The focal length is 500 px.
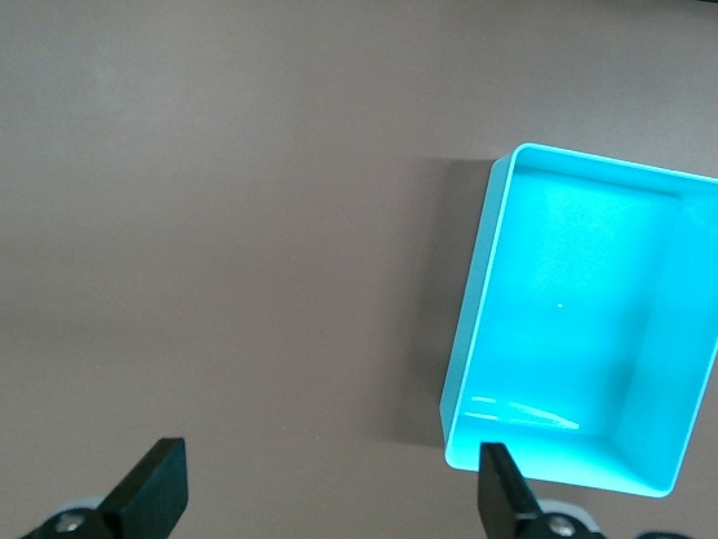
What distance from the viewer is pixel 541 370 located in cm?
58.2

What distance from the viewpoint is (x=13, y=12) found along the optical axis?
0.516 m

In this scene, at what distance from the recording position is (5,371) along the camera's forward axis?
581mm

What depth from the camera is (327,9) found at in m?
0.517

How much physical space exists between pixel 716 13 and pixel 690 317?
324mm

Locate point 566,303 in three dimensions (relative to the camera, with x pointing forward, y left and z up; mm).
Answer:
(568, -238, -39)

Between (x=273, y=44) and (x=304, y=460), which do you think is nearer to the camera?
(x=273, y=44)

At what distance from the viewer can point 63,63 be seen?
1.722 feet

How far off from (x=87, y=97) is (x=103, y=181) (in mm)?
88

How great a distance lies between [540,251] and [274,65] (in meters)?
0.353

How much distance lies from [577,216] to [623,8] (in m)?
0.222

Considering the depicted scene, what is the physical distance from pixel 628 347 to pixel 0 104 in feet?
2.443

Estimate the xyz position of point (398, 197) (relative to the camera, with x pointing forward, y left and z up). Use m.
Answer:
(0.549, -0.043, 0.079)

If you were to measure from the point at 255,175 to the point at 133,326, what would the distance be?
0.222 meters

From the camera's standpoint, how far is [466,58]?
0.526m

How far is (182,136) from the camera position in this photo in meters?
0.538

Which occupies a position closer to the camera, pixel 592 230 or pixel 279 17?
pixel 279 17

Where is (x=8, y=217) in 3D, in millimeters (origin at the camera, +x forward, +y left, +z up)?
(551, 384, 57)

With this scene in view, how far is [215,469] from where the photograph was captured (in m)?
0.603

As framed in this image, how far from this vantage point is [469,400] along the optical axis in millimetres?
589
